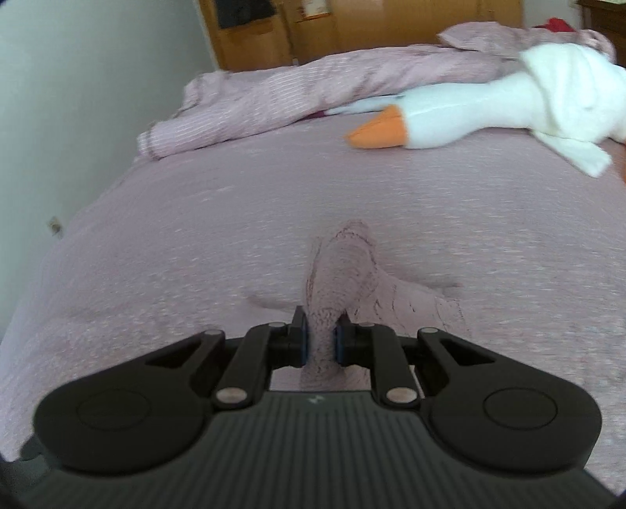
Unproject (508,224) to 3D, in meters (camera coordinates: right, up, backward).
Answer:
(0.270, 0.026, -0.351)

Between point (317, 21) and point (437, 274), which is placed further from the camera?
point (317, 21)

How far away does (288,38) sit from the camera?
8.043 feet

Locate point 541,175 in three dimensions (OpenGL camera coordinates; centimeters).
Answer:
(40.8, 12.2, -40.9)

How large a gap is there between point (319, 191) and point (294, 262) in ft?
0.521

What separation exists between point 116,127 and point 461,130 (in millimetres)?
2308

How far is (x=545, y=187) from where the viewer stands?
0.386 metres

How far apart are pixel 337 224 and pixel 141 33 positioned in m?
2.724

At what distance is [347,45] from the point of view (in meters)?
2.049

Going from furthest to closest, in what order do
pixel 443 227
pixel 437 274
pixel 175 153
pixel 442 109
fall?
pixel 175 153 > pixel 442 109 > pixel 443 227 > pixel 437 274

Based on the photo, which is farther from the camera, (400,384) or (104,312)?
(104,312)

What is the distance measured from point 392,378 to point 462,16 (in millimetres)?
2716

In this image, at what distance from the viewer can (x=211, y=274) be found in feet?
1.295

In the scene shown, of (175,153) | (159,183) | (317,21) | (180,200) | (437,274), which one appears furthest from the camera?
(317,21)

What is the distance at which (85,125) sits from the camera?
143.6 cm

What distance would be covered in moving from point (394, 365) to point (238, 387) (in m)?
0.040

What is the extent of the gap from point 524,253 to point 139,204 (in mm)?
772

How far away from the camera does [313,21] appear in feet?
6.672

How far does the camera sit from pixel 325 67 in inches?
28.66

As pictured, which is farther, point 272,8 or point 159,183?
point 272,8

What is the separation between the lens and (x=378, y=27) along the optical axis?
1876 millimetres

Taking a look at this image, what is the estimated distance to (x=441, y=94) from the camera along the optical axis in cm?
47.9

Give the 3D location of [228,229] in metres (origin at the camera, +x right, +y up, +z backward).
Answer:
(-0.148, 0.021, -0.462)
